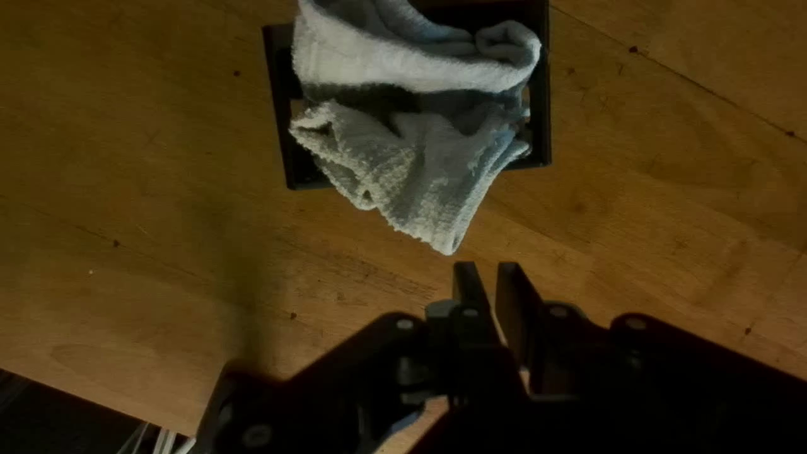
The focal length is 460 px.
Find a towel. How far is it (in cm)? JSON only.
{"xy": [429, 171], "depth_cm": 20.2}
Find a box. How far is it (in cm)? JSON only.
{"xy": [542, 126], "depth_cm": 23.2}
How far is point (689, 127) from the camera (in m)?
0.36
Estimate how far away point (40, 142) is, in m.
0.36
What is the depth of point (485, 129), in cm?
20.9
